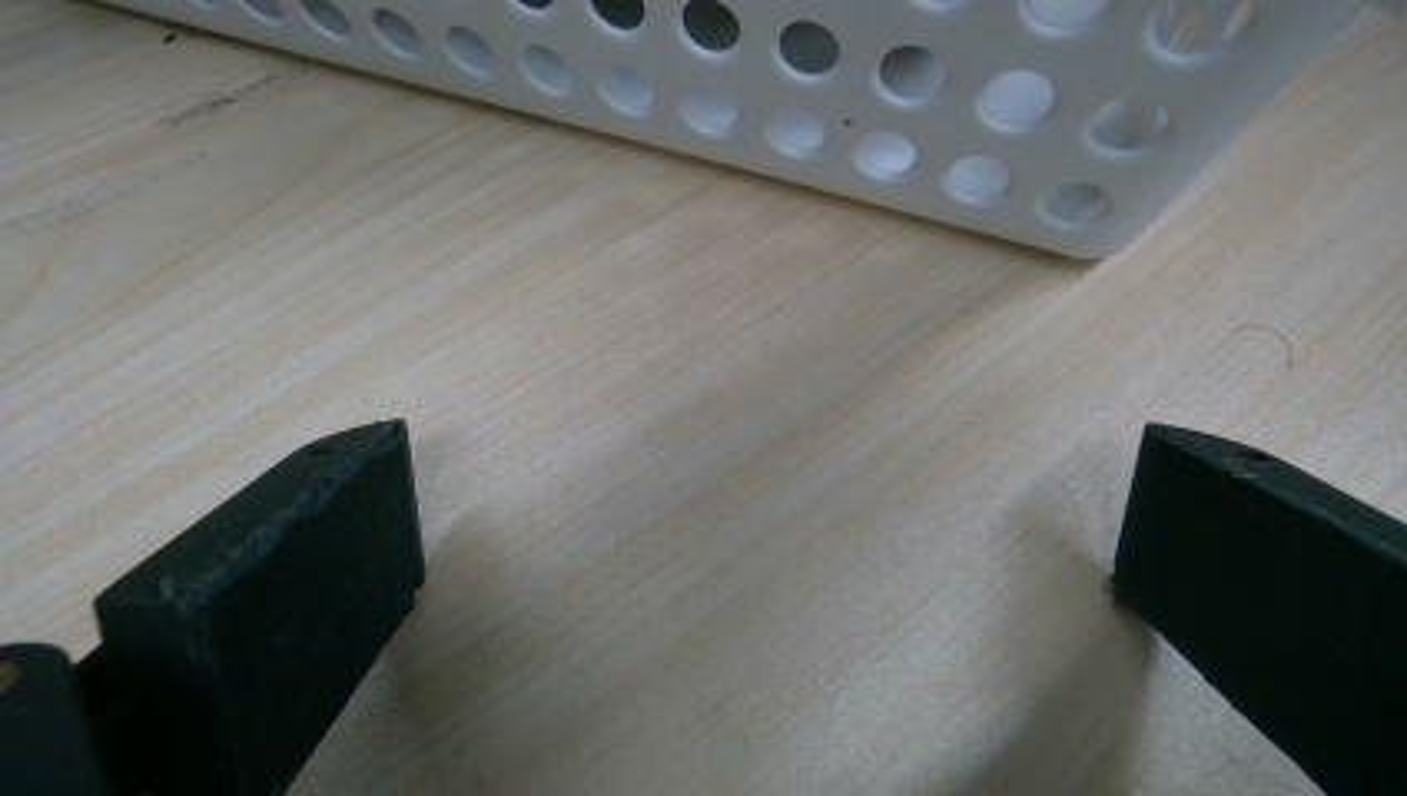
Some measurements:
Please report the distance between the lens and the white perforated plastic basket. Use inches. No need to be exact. The white perforated plastic basket appears at a camera distance of 4 inches.
